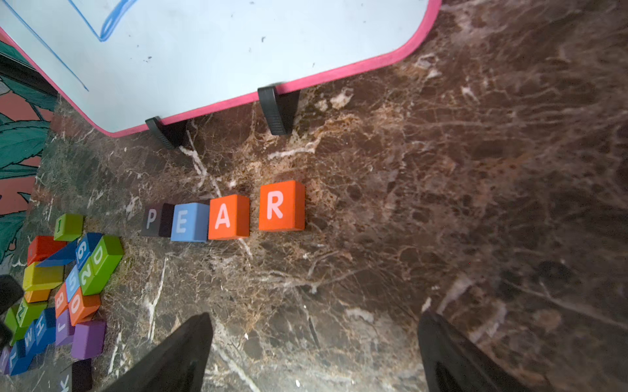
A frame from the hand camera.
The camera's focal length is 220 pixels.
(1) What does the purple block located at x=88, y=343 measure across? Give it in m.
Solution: Roughly 0.031 meters
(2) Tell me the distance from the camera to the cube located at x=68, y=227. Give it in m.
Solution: Roughly 0.298 meters
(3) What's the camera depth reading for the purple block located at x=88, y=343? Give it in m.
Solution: Roughly 0.226 meters
